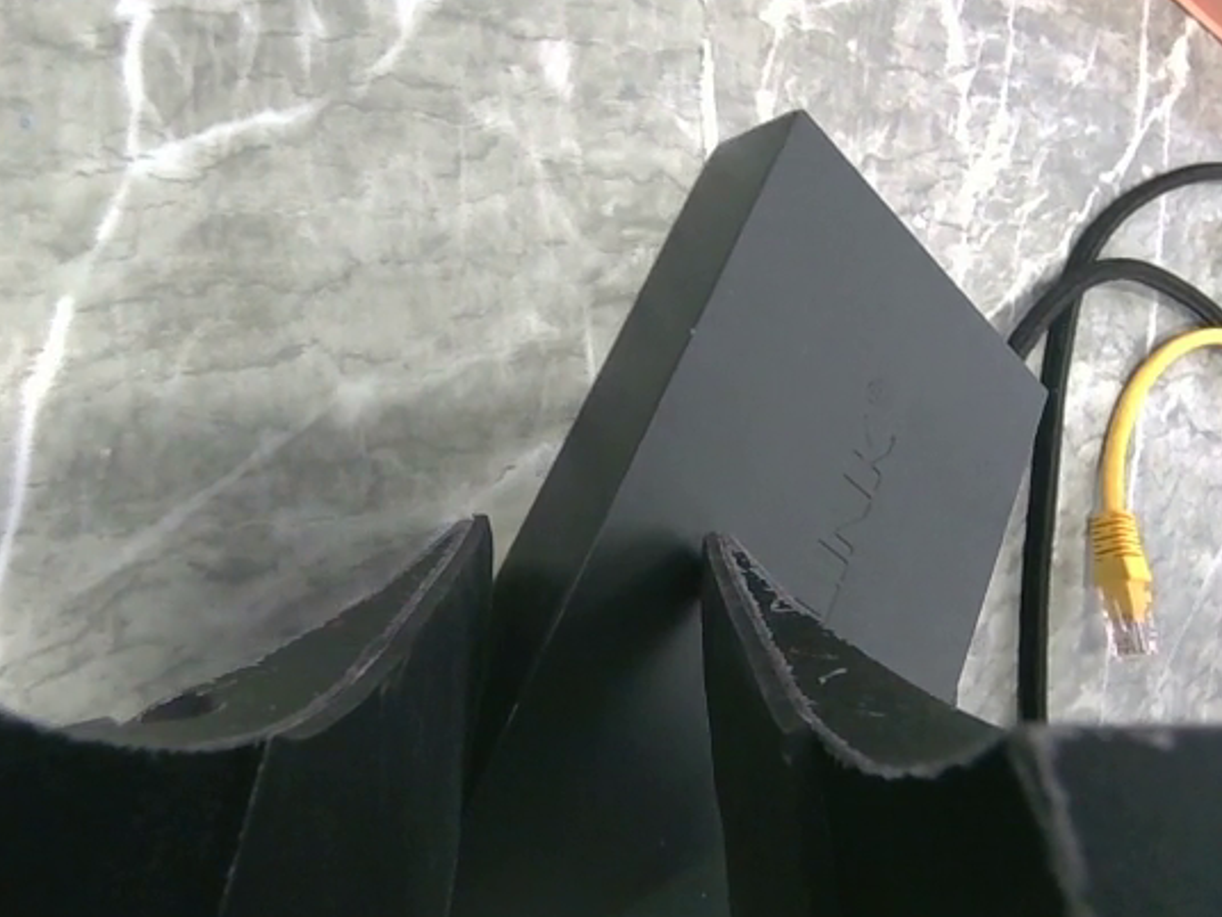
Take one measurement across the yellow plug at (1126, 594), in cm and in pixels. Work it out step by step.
True size ~ 4.3 cm
Endpoints: (1106, 512), (1140, 652)
Size in pixels = sqrt((1140 - 1106)**2 + (652 - 512)**2) = 144 px
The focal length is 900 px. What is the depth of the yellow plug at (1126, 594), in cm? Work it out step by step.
Depth = focal length * true size / size in pixels = 900 * 4.3 / 144 = 26.9 cm
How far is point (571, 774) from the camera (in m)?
0.134
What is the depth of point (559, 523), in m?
0.146
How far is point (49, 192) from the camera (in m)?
0.120
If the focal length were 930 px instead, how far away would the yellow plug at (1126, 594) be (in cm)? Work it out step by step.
Depth = focal length * true size / size in pixels = 930 * 4.3 / 144 = 27.8 cm
